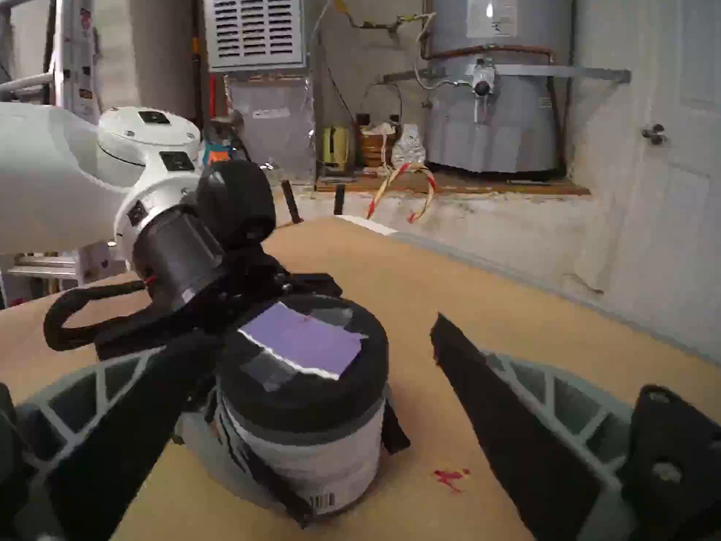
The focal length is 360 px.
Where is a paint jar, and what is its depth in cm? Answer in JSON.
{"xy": [313, 426], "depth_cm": 11.9}
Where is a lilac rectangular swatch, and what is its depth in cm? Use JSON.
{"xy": [315, 348], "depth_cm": 13.9}
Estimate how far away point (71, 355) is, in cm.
24.9
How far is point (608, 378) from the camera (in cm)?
21.9
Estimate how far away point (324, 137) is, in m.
1.54
